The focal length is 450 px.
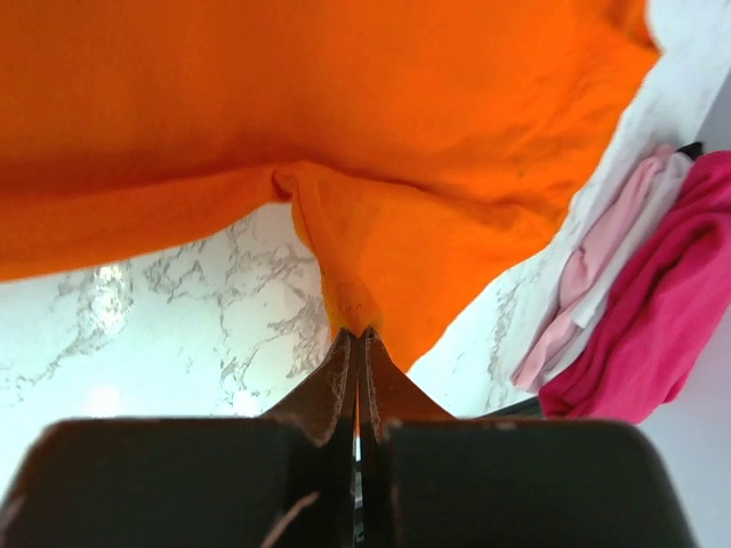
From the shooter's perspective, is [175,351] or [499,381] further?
[499,381]

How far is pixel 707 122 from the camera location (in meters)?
0.396

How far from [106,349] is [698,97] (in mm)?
454

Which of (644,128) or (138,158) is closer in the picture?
(138,158)

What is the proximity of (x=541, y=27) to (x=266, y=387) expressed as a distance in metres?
0.217

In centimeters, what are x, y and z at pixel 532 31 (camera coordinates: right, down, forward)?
(8.0, -11.5, 20.9)

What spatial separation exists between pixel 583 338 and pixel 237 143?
31.0 centimetres

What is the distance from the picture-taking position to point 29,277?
0.135m

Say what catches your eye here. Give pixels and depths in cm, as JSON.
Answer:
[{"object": "orange cloth", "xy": [367, 137], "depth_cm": 18.5}]

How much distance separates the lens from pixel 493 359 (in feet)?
1.135

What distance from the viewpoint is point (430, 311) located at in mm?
257

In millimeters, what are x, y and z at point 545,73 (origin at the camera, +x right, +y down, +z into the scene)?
(92, -102, 225)

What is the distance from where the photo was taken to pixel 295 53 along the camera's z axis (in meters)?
0.153

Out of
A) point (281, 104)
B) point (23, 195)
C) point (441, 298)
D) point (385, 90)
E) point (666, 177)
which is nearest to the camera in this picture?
point (23, 195)

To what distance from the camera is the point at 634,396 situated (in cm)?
37.1

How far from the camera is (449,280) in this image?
0.824 feet

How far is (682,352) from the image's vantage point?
1.229 feet

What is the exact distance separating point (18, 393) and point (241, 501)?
0.162 metres
